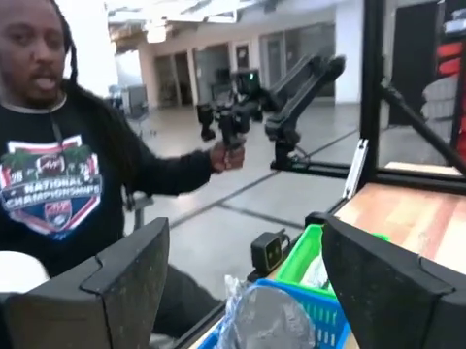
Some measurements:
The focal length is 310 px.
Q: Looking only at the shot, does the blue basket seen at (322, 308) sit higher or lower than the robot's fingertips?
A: Lower.
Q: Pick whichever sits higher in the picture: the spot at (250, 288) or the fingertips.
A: The fingertips.
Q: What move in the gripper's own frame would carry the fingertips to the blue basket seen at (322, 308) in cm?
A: 10.6 centimetres to the right, then 19.3 centimetres down, then 16.5 centimetres forward.
